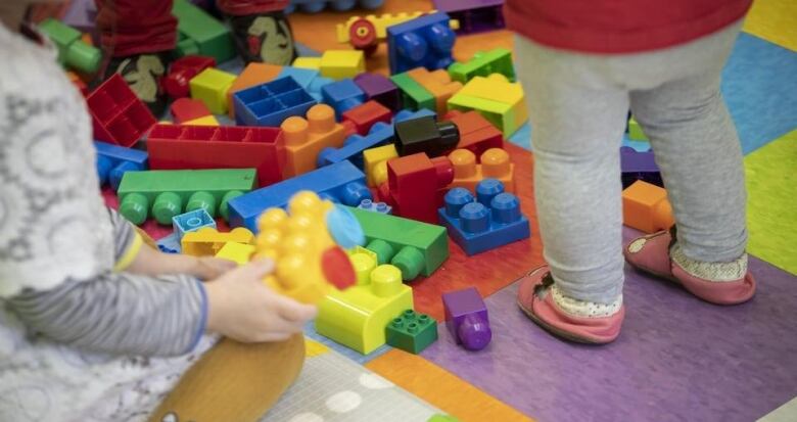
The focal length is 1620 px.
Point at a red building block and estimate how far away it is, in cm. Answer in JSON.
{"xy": [219, 149], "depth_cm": 155.8}
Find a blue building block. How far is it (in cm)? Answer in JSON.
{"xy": [315, 181], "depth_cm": 152.2}
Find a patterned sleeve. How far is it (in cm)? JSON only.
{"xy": [120, 314], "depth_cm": 109.3}
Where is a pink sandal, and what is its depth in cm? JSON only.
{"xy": [673, 272], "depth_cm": 138.0}
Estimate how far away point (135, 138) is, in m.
1.645
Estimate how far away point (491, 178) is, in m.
1.498
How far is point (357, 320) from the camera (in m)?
1.343
